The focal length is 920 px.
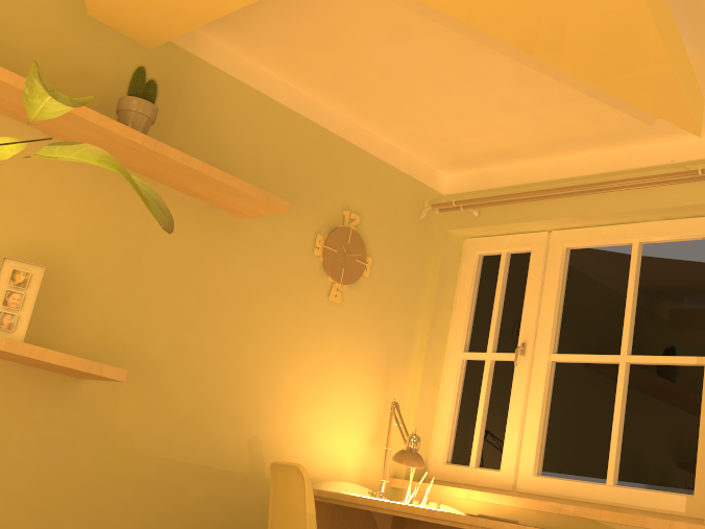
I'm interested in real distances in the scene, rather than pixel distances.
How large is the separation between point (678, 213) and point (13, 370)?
8.84 feet

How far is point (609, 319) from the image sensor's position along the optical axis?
4057 millimetres

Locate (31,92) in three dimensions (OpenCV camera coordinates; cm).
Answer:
(-14, -8, 42)

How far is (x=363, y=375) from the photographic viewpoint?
434 cm

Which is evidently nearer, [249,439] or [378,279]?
[249,439]

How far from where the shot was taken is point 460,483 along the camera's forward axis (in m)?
4.33

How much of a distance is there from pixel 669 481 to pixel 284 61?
232 centimetres

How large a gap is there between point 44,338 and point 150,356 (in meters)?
0.43

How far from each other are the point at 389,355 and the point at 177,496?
129 centimetres

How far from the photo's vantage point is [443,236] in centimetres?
472

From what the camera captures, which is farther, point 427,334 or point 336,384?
point 427,334

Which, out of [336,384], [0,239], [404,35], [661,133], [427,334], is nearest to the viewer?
[0,239]

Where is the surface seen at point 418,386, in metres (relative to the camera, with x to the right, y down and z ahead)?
(0.32, 0.60, 4.53)

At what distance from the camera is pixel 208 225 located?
148 inches

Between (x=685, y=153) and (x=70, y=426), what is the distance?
8.78 feet

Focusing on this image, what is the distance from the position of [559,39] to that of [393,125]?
157cm

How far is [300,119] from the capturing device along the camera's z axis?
4.15 meters

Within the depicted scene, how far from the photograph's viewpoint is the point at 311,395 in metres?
4.11

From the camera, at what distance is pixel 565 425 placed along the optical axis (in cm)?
405

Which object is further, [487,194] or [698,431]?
[487,194]

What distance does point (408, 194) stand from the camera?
4615mm

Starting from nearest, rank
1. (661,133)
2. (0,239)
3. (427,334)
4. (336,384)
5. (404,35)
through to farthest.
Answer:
(0,239), (404,35), (661,133), (336,384), (427,334)

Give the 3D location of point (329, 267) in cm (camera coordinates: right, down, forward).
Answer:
(-11, 1, 419)
